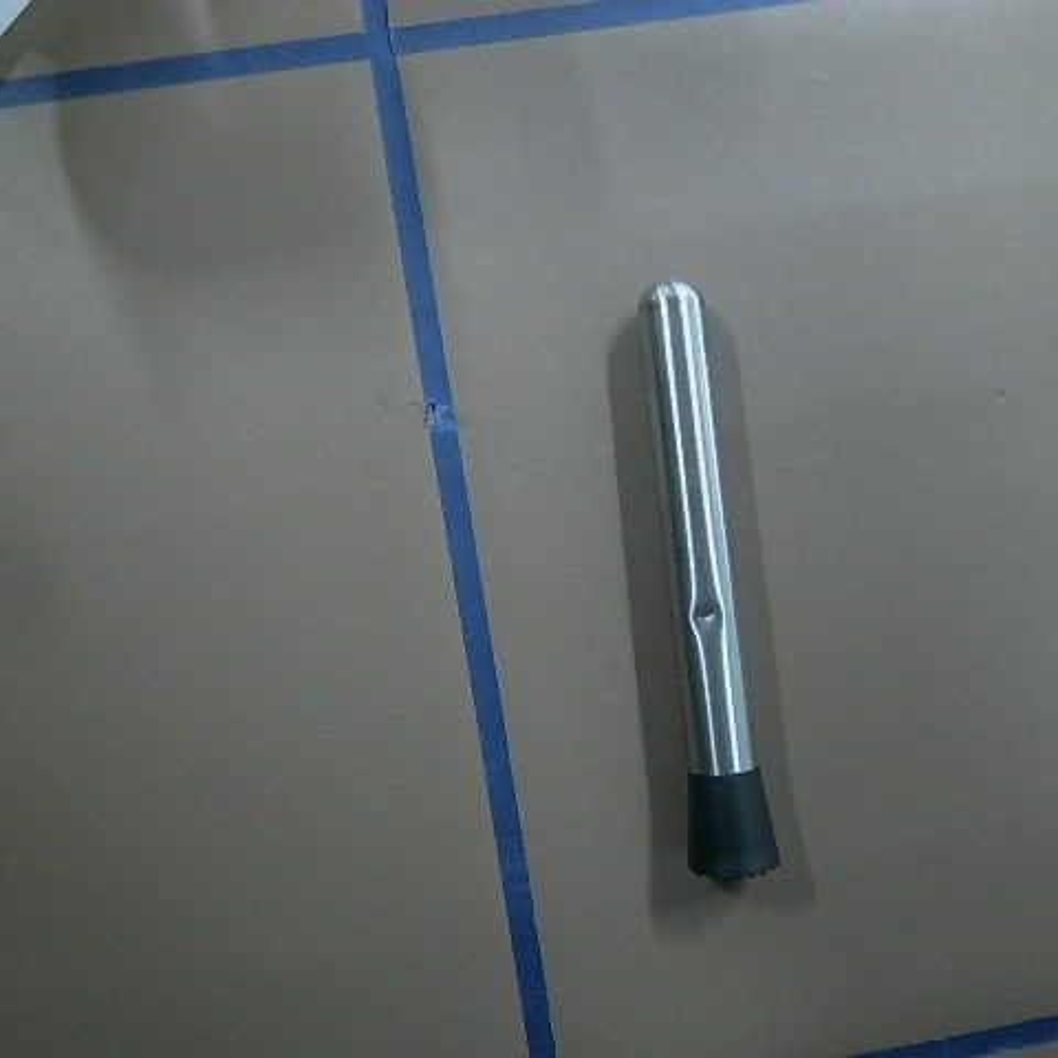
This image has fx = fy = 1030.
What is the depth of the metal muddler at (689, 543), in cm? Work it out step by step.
Physical span ≈ 20.5 cm
Endpoints: (654, 288), (736, 878)
Apparent span = √((736 - 654)² + (878 - 288)²) = 596 px
Depth = focal length · physical span / apparent span = 1030 · 20.5 / 596 = 35.4 cm
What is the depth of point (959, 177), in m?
0.381
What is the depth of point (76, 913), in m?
0.360
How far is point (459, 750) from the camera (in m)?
0.369
